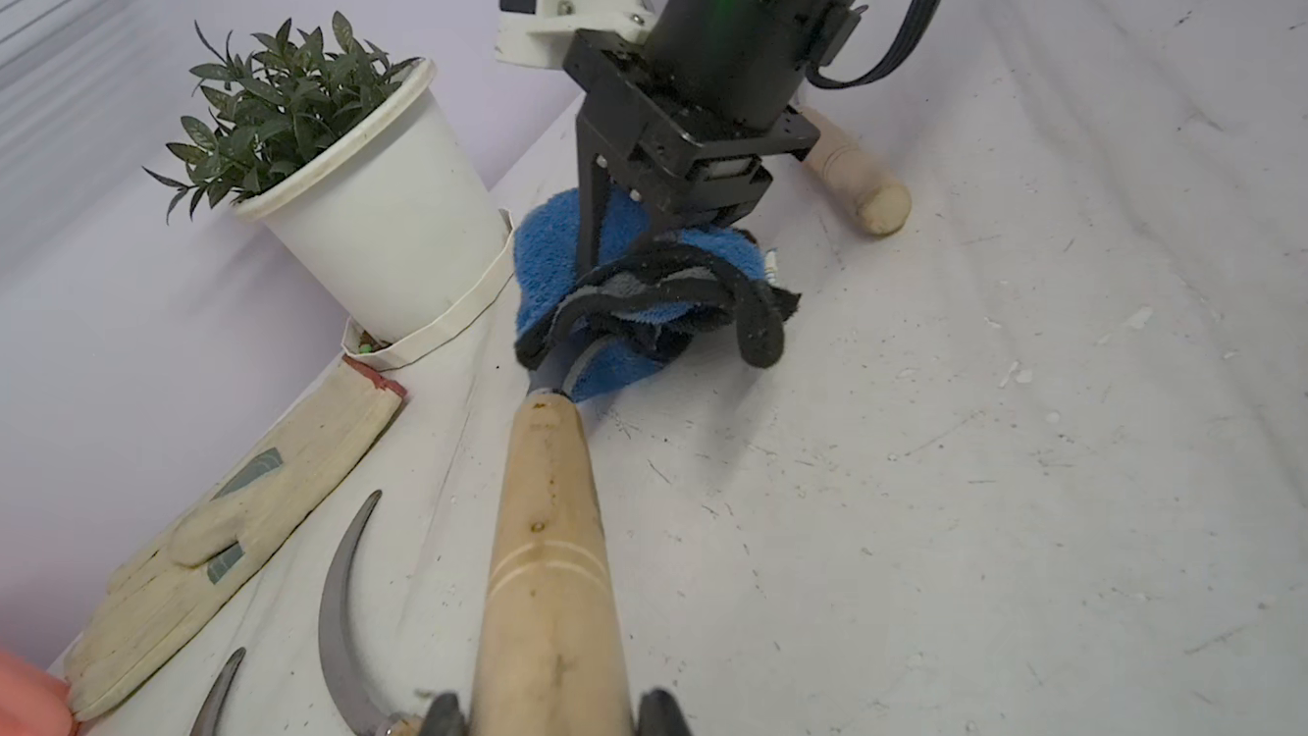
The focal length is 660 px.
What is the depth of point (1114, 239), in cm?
23.3
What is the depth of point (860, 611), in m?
0.192
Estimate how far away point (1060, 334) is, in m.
0.220
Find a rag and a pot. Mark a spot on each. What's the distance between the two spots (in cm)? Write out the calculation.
Rag: pixel (670, 285), depth ≈ 24.5 cm
Pot: pixel (383, 215), depth ≈ 42.3 cm
Difference across the image ≈ 16.5 cm
Depth difference = 42.3 - 24.5 = 17.8 cm
Distance = √(difference across the image² + depth difference²) = √(16.5² + 17.8²) = 24.3 cm
